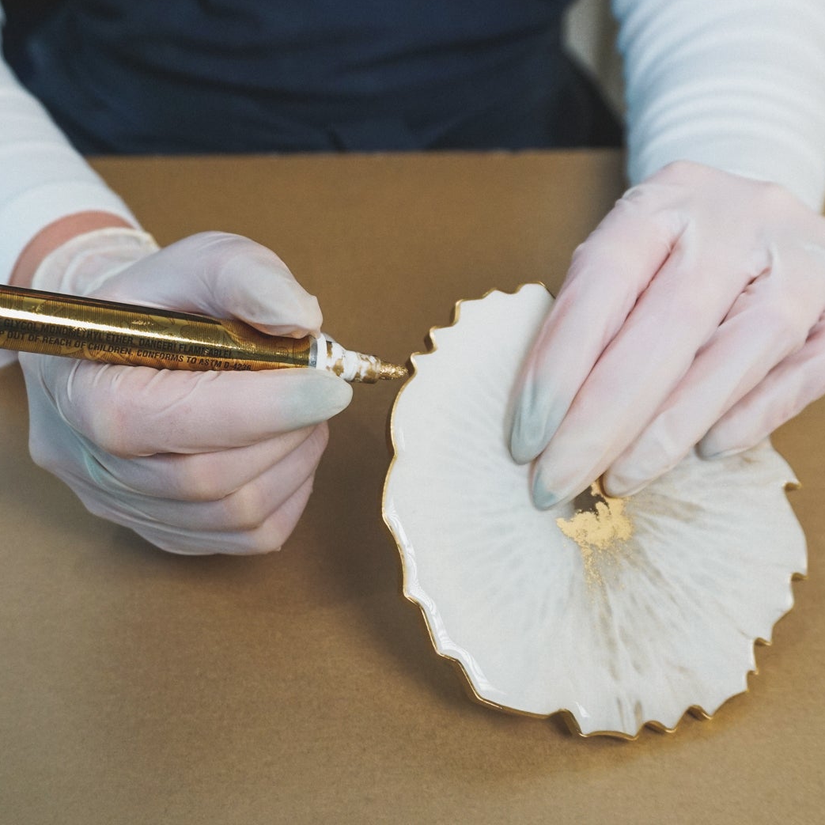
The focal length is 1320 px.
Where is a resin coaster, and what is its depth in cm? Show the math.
Pixel: (583, 558)
Opposite edges: (392, 413), (744, 676)
Apparent span = √((744 − 392)² + (676 − 413)²) = 439 px
Actual span ≈ 10.5 cm
Depth = focal length × actual span ÷ apparent span = 1320 × 10.5 ÷ 439 = 31.6 cm
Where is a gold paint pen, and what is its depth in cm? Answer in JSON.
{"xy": [77, 324], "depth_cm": 28.7}
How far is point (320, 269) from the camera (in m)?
0.44
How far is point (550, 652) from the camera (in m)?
0.30
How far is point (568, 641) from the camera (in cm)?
30.6
